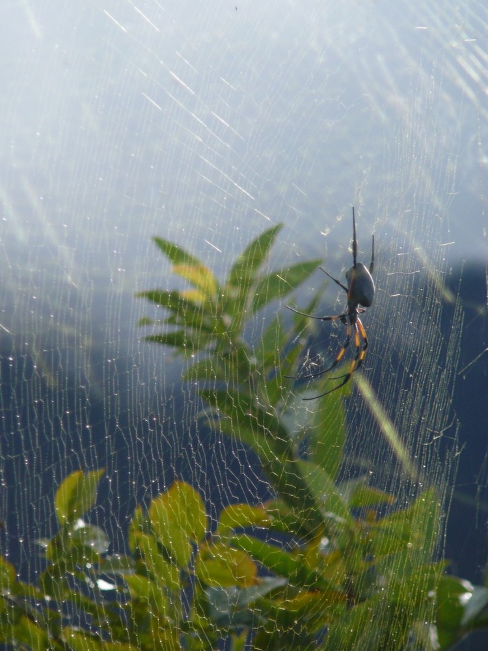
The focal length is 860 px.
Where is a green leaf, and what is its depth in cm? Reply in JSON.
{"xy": [284, 564], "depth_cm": 47.5}
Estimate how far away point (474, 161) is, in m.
0.675
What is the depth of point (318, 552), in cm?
49.8
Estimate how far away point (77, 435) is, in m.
0.362
